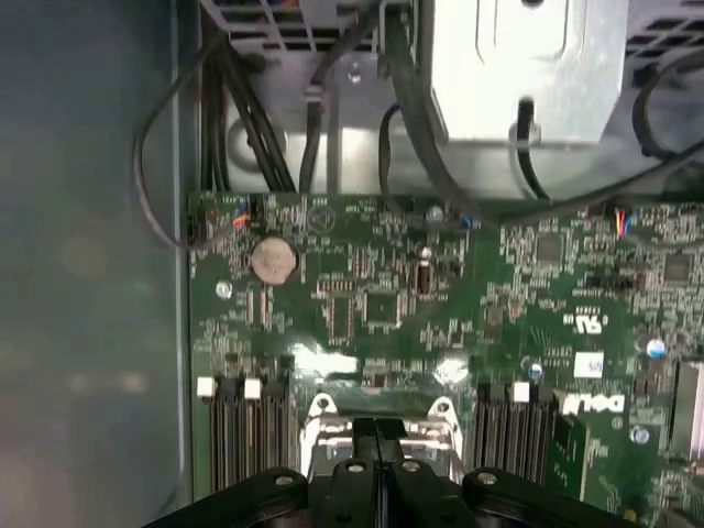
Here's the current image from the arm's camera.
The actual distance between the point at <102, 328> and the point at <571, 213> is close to 19.4 centimeters.
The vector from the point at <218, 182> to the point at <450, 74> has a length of 13.4 centimeters.
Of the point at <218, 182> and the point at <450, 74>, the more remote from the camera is the point at <218, 182>.
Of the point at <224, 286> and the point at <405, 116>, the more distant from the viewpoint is the point at <224, 286>.
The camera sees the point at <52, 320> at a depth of 11.7 centimeters.
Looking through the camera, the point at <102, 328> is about 14.0 centimeters away.
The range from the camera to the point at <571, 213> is 19.6 centimeters.
